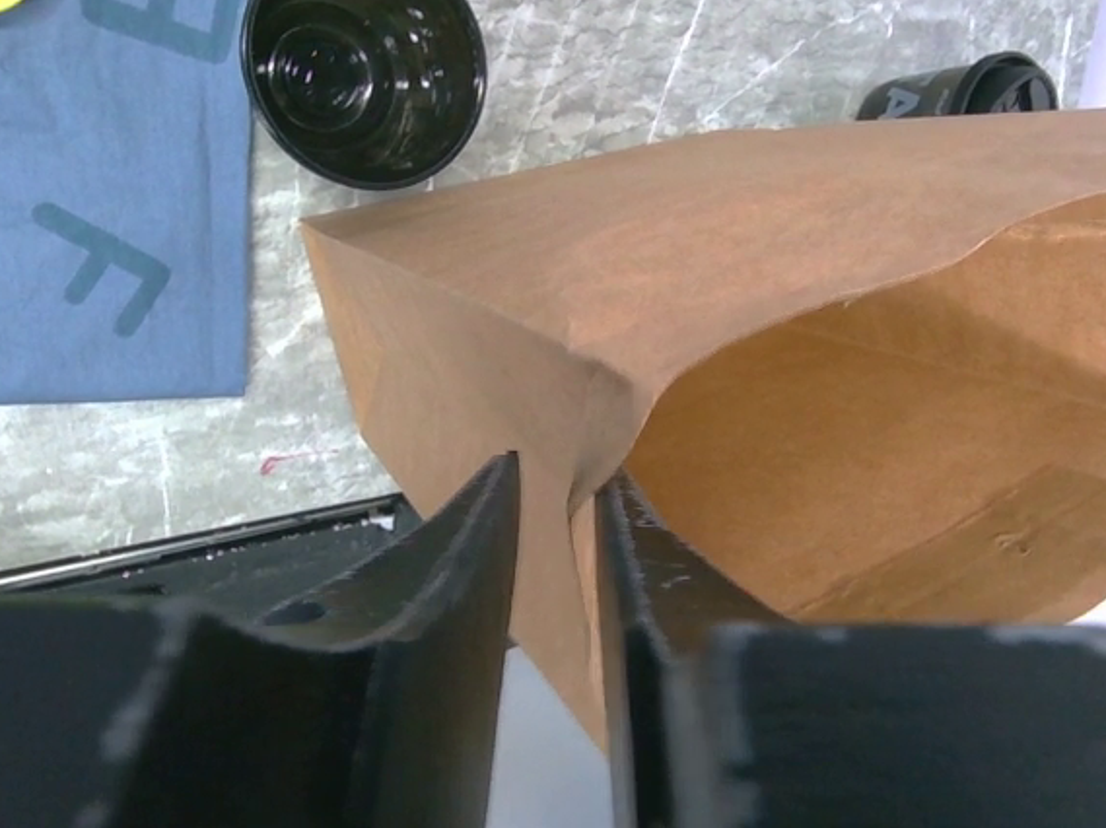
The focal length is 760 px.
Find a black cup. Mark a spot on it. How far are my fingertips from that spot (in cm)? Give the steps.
Where the fingertips would meet: at (556, 472), depth ≈ 14.9 cm
Black cup: at (362, 35), depth ≈ 34.8 cm
Forward = object depth - fingertip depth = 34.8 - 14.9 = 19.9 cm
Right of the fingertips ≈ -9.7 cm
Down from the fingertips ≈ -17.7 cm
Total distance = √(forward² + right² + down²) = √(19.9² + (-9.7)² + (-17.7)²) = 28.3 cm
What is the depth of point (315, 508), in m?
0.42
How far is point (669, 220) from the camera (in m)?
0.21
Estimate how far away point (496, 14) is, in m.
0.39
